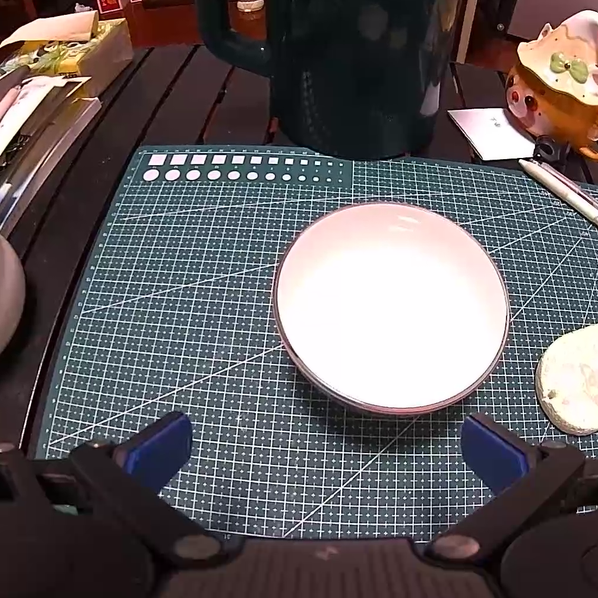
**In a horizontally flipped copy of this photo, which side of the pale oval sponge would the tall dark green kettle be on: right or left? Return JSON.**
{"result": "right"}

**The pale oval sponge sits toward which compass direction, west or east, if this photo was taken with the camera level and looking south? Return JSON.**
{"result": "west"}

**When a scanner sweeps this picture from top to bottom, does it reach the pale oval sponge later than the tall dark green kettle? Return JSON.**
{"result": "yes"}

